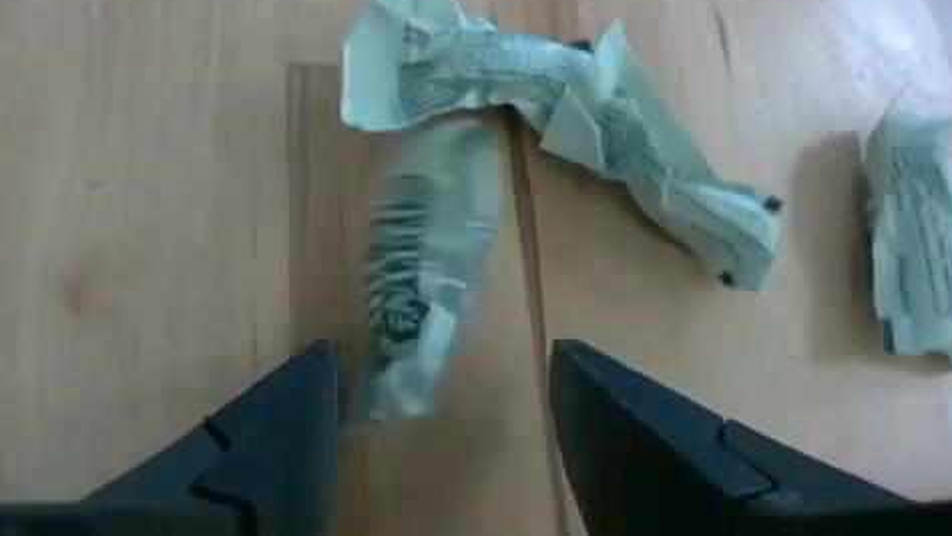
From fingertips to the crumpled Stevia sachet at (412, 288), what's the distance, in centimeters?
1.7 centimeters.
